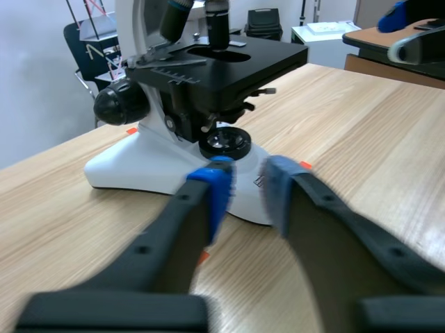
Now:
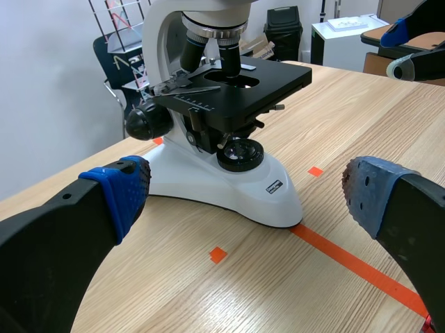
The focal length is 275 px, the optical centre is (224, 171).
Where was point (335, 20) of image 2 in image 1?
[314, 24]
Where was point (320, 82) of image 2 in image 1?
[304, 77]
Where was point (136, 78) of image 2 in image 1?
[111, 69]
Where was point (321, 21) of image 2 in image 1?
[301, 24]
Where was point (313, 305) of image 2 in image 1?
[309, 312]
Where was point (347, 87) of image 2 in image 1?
[332, 84]
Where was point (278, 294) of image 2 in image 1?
[268, 300]
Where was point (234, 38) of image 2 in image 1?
[224, 3]
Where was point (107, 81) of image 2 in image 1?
[78, 71]
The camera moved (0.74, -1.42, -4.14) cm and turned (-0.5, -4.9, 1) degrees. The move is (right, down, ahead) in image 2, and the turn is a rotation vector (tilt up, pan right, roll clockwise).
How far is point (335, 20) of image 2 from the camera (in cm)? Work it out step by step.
Same point in image 1: (314, 24)
Lens distortion: small
Corrected for the turn = (314, 24) rotated by (0.5, 4.9, -1) degrees = (339, 14)
Shift in y = 14 - 20 = -6 px, too small to triangulate
Estimated depth ≈ 192.9 cm
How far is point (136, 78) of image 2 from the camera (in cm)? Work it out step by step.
Same point in image 1: (111, 69)
Lens distortion: small
Corrected for the turn = (111, 69) rotated by (0.5, 4.9, -1) degrees = (136, 71)
Shift in y = 71 - 78 = -7 px, too small to triangulate
Estimated depth ≈ 121.9 cm
